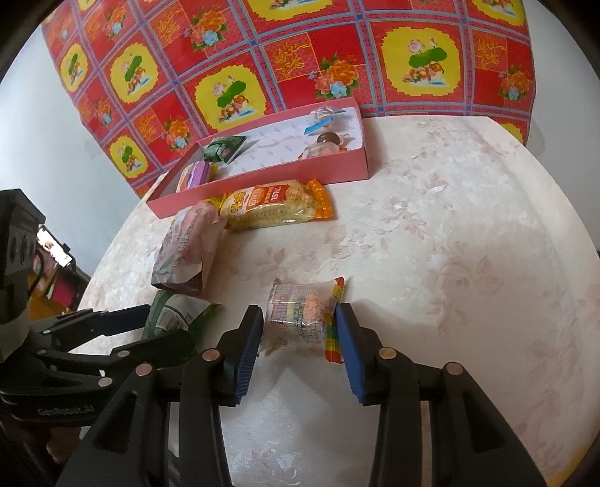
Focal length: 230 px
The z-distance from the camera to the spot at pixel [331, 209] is 17.7 cm.
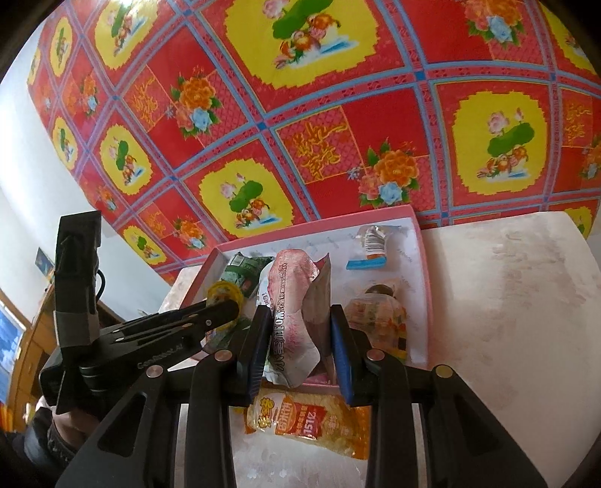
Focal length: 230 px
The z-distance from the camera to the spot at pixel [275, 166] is 22.6 cm.
